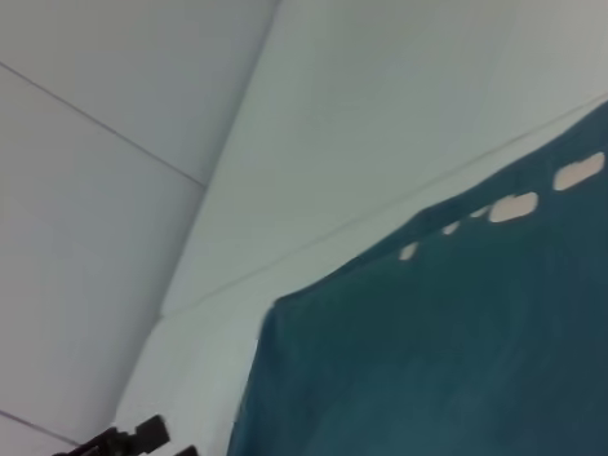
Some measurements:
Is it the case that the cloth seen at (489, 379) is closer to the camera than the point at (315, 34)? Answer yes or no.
yes

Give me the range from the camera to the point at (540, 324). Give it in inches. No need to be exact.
16

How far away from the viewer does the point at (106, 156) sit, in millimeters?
1027

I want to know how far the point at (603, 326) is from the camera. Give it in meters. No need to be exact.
0.36

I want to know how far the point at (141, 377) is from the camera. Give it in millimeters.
908

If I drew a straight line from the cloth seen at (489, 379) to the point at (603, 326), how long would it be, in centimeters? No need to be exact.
7

